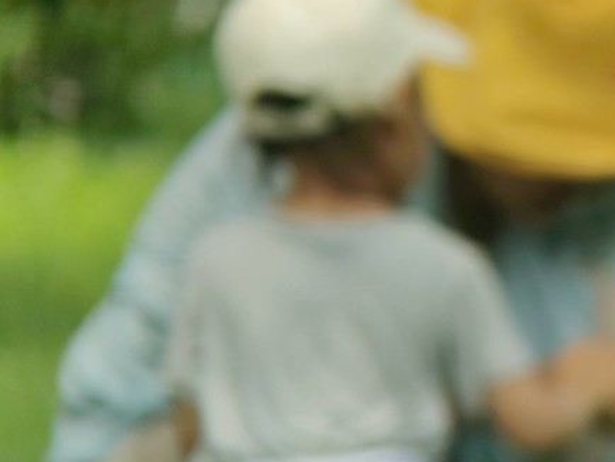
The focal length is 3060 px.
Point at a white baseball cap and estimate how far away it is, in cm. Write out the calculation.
Position in the image: (325, 44)
Endpoints: (220, 67), (455, 30)
Apparent span = sqrt((455 - 220)^2 + (67 - 30)^2) = 238 px
Actual span: about 20.4 cm
Distance from the camera = focal length * actual span / apparent span = 3060 * 20.4 / 238 = 262.3 cm
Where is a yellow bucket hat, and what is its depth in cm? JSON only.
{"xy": [574, 53], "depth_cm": 280.7}
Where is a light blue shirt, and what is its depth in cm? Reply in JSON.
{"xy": [240, 190], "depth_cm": 278.9}
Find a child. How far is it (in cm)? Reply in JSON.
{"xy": [347, 318], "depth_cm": 258.5}
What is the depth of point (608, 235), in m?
3.004
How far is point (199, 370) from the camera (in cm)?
261.7
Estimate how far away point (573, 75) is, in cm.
280.5
